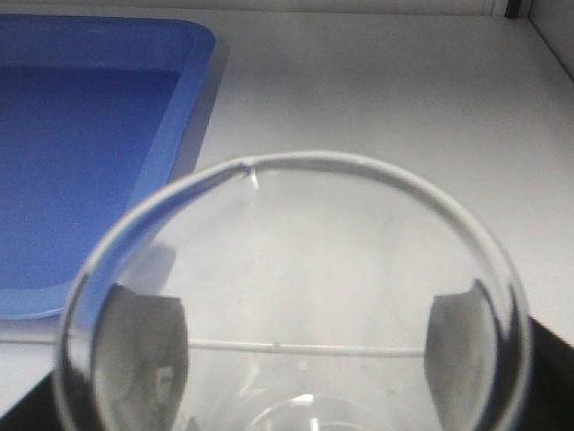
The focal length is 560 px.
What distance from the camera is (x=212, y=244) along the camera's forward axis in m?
0.111

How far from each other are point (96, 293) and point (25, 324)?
0.166 meters

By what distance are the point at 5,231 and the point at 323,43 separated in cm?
27.6

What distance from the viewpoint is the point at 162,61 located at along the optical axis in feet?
1.311

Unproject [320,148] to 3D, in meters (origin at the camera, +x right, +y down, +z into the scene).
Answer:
(0.020, -0.040, 0.335)

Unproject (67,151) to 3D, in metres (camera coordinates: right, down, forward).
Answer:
(-0.126, -0.037, 0.327)

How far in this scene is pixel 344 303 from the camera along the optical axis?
0.256m

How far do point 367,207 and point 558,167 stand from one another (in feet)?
0.845

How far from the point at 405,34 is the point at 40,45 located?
0.919ft

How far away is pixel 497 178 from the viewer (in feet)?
1.023

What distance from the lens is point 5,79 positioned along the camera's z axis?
390mm

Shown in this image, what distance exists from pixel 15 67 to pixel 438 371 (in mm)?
395

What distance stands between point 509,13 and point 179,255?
46.7 cm

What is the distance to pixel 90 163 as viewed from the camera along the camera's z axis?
1.042 feet

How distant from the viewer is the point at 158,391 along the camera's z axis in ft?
0.341

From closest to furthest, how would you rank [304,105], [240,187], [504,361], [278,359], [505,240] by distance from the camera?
[504,361]
[240,187]
[278,359]
[505,240]
[304,105]

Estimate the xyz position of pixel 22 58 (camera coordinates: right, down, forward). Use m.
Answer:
(-0.189, -0.113, 0.406)

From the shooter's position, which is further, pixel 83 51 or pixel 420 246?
pixel 83 51

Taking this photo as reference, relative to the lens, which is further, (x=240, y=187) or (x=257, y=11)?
(x=257, y=11)

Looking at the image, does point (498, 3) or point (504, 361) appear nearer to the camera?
point (504, 361)

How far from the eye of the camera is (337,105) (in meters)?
0.373

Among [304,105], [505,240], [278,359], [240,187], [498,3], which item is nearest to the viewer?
[240,187]

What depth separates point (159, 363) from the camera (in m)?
0.105
